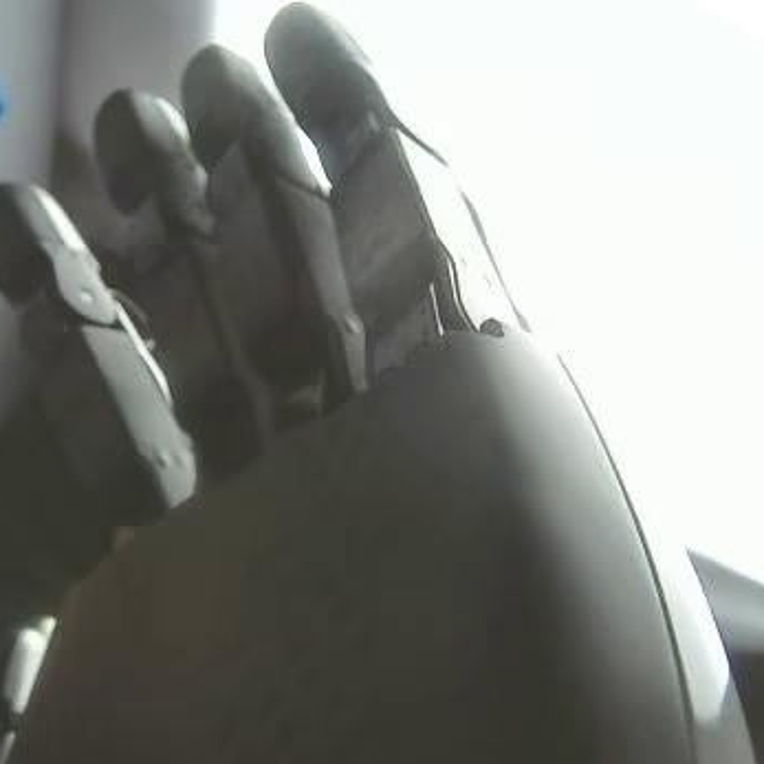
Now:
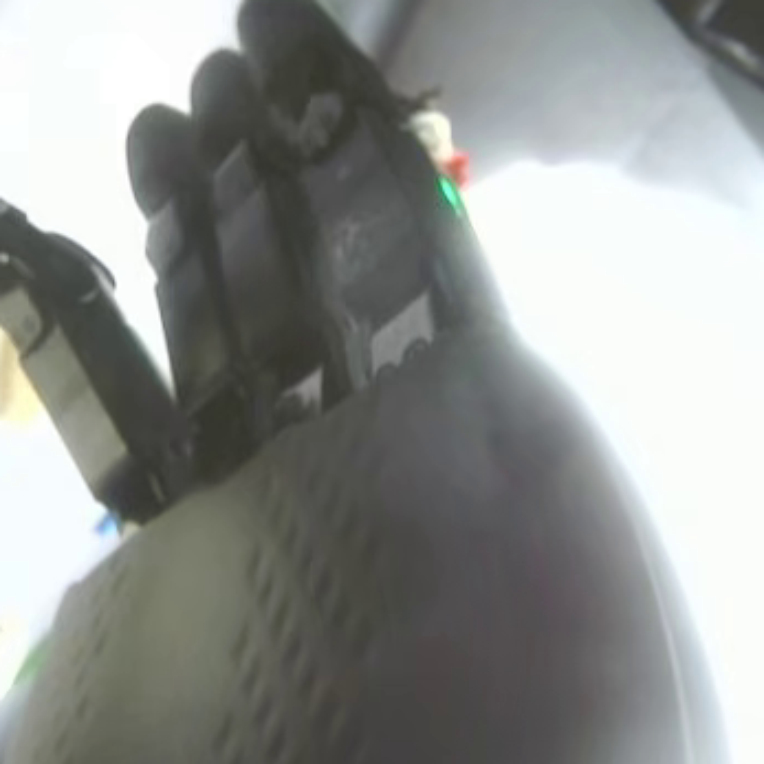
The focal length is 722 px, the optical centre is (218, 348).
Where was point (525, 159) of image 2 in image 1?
out of view
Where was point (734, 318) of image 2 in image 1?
out of view
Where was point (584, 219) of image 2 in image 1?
out of view
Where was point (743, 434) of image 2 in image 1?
out of view
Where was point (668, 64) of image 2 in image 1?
out of view
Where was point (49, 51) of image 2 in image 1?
out of view
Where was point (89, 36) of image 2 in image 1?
out of view
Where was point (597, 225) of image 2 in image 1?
out of view
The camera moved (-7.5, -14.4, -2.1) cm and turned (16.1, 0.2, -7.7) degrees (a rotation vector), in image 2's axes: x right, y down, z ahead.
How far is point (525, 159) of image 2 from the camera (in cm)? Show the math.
In image 1: out of view, so can't triangulate
Depth by eye ~ 35.4 cm
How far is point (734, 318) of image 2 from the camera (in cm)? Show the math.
In image 1: out of view, so can't triangulate
Depth by eye ~ 33.5 cm
